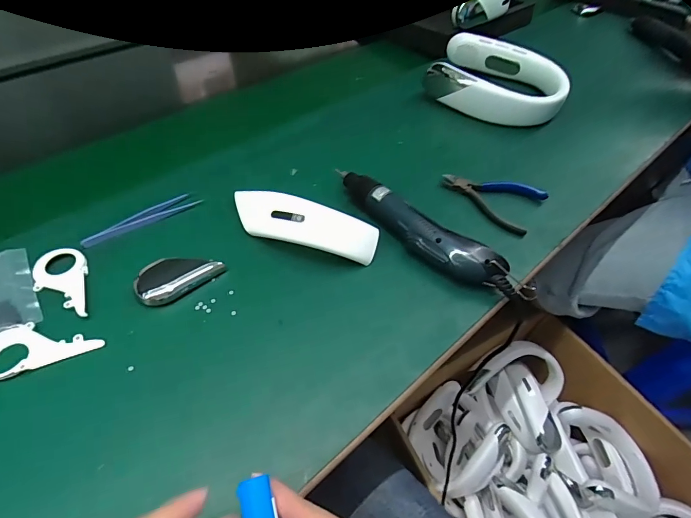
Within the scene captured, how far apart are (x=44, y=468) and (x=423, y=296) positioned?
0.339 m

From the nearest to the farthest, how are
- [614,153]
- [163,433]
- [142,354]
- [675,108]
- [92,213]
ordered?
1. [163,433]
2. [142,354]
3. [92,213]
4. [614,153]
5. [675,108]

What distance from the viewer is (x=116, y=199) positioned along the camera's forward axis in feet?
1.507

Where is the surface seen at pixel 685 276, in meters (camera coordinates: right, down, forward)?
(0.597, 0.031, 0.690)

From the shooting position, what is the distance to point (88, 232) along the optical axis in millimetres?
422

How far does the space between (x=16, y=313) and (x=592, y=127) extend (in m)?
0.859

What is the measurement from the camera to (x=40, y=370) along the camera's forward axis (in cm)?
32.7

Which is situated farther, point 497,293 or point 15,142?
point 15,142

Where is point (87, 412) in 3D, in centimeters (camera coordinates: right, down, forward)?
(-20.3, 12.1, 30.9)

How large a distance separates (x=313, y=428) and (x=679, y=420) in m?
1.703

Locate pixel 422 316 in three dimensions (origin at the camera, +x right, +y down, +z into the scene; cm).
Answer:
(7.7, 5.7, 39.1)

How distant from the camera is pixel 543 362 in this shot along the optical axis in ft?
3.081

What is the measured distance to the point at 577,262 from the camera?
0.767m

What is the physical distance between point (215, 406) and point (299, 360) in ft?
0.254

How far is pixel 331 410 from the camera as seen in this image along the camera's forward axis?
318 mm

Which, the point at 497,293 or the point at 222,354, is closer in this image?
the point at 222,354

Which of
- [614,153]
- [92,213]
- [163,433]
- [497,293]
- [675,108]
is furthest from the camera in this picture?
[675,108]

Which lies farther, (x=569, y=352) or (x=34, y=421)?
(x=569, y=352)

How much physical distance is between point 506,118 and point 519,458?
74.8 centimetres

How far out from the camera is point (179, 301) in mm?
380

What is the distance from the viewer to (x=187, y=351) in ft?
1.137

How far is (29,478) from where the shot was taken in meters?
0.279

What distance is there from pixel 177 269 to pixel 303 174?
0.197 metres
